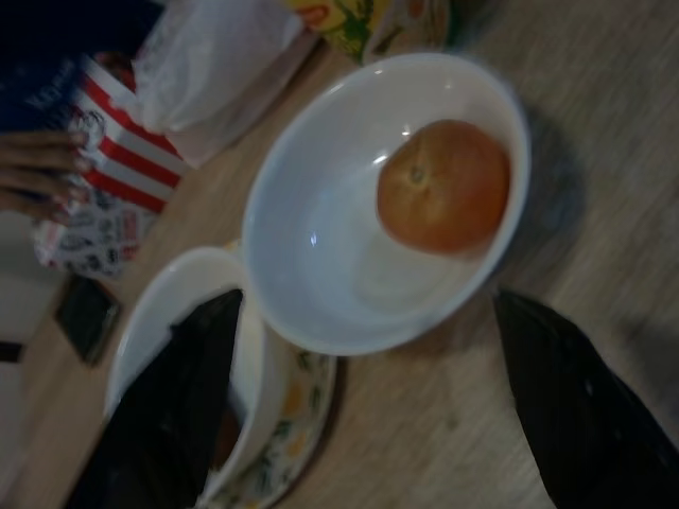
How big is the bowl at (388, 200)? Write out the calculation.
Physical size ≈ 15.0 cm
Opposite edges: (274, 328), (498, 79)
Apparent size = sqrt((498 - 274)^2 + (328 - 79)^2) = 335 px
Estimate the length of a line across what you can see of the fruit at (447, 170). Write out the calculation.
Physical size ≈ 5.9 cm
Opposite edges: (429, 253), (458, 121)
Apparent size = sqrt((458 - 429)^2 + (253 - 121)^2) = 135 px
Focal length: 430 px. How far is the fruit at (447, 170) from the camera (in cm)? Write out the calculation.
Distance from the camera = focal length * physical size / apparent size = 430 * 5.9 / 135 = 18.8 cm
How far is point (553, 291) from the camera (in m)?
0.18
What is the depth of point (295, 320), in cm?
21.4
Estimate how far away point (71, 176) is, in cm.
42.4
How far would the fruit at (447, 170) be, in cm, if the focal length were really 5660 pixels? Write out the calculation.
Distance from the camera = focal length * physical size / apparent size = 5660 * 5.9 / 135 = 247.4 cm
